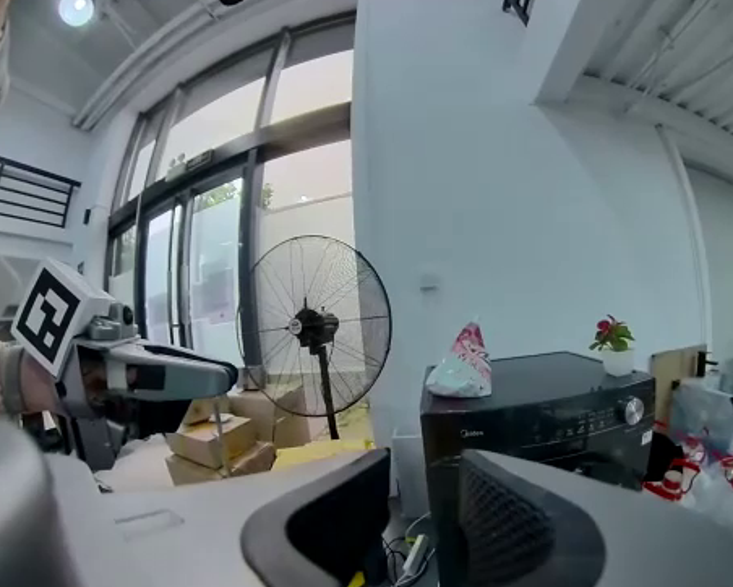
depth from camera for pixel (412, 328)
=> approx. 48.0 inches
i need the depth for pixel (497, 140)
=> approx. 46.5 inches
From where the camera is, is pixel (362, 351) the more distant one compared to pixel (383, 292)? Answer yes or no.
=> yes
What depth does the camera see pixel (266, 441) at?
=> approx. 45.8 inches
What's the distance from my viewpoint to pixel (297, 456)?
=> approx. 32.8 inches
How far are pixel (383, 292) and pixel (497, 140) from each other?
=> approx. 44.1 inches
